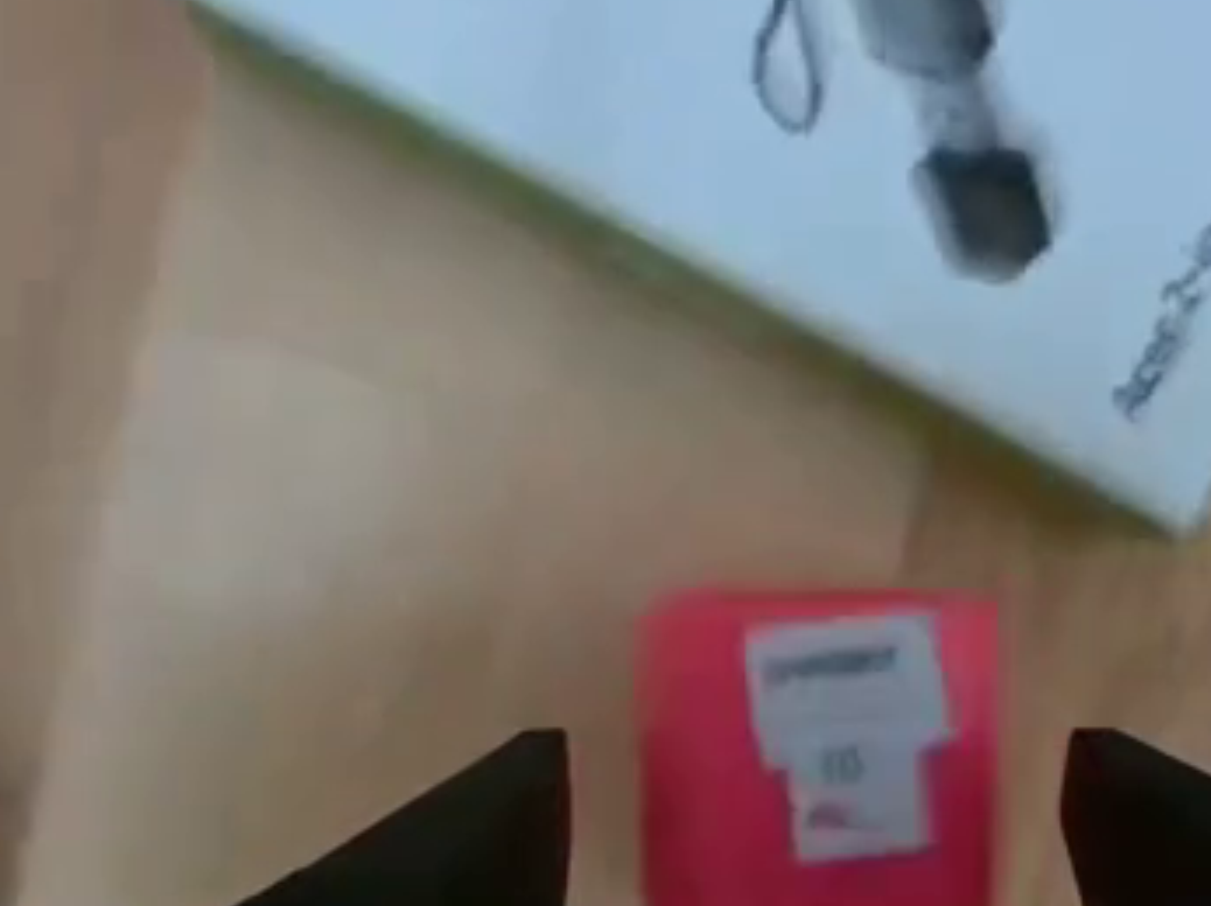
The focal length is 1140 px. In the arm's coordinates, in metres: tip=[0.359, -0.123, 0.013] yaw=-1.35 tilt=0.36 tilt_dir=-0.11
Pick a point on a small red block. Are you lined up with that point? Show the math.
Small red block: at (820, 823)
Going straight down, the gripper lands at: (831, 783)
Gap right in the image ≈ -0.003 m
Gap up in the image ≈ -0.001 m
Image right, in the arm's axes = (cos(yaw), sin(yaw)) = (cos(-1.35), sin(-1.35)) = (0.219, -0.976)
Image up, in the arm's axes = (-sin(yaw), cos(yaw)) = (0.976, 0.219)
Move = gap right * image right + gap up * image up = -0.003 * (0.219, -0.976) + (-0.001) * (0.976, 0.219) = (-0.002, 0.003) m
Target = tip + move = (0.359, -0.123) + (-0.002, 0.003) = (0.357, -0.120) m
Length of the move = sqrt((-0.002)^2 + 0.003^2) = 0.004 m
Lined up (within 0.02 m)? 0.004 < 0.02, so yes
